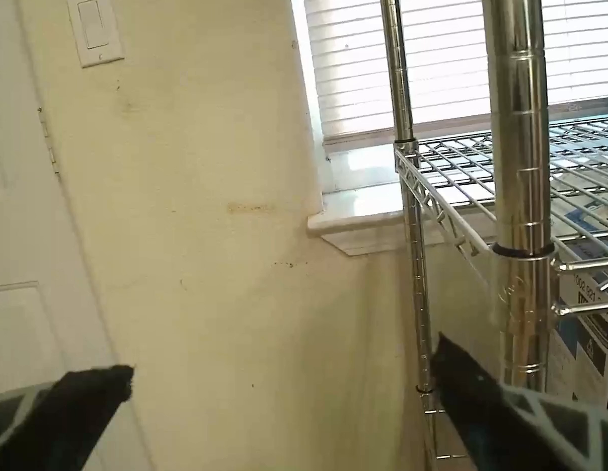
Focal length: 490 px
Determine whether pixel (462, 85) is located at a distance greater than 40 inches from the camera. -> No.
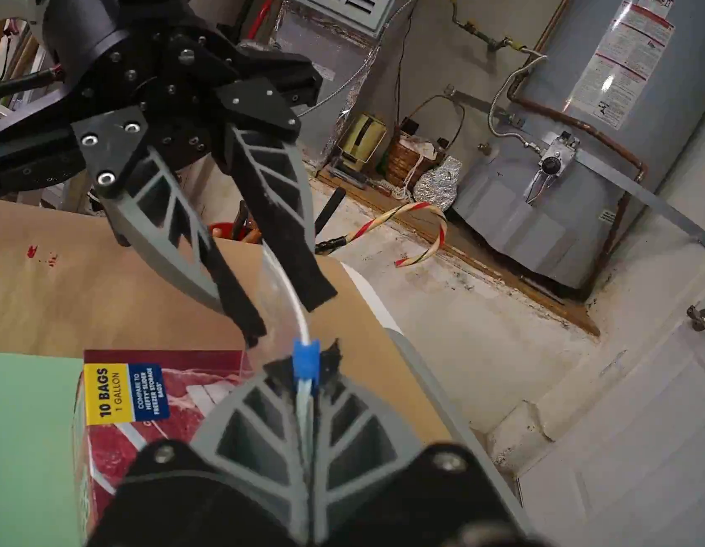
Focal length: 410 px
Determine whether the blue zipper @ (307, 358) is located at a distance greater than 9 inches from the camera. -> No.
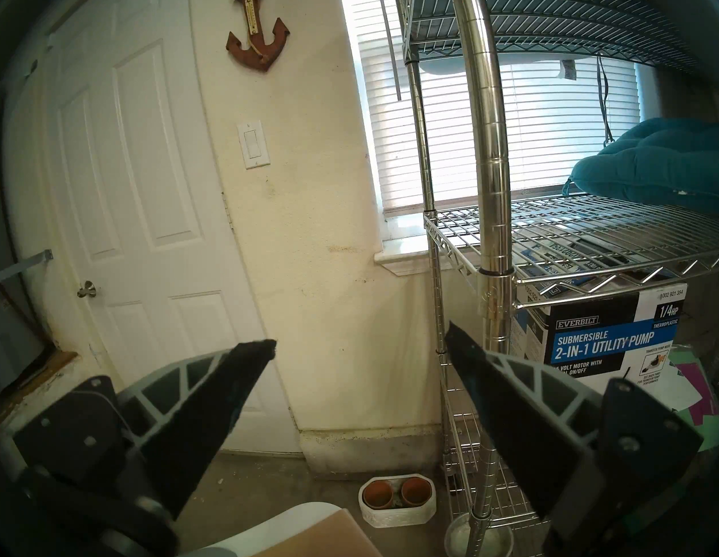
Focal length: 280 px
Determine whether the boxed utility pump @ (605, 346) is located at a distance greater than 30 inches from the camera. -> No.
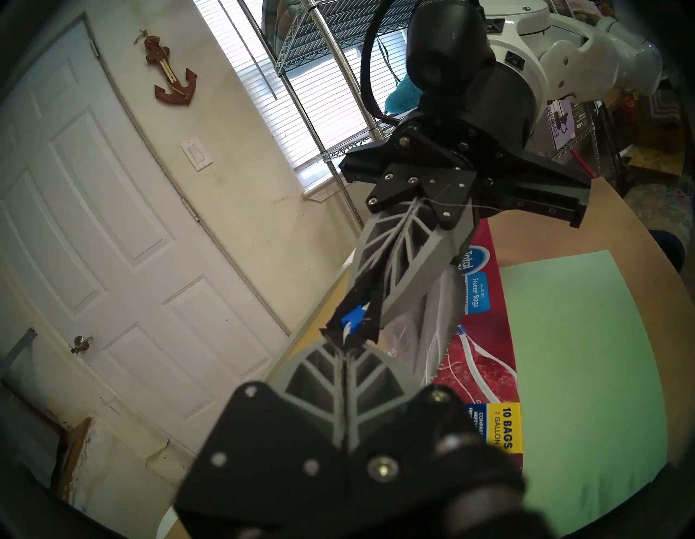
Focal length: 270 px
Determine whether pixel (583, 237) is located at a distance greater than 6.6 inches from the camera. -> Yes.
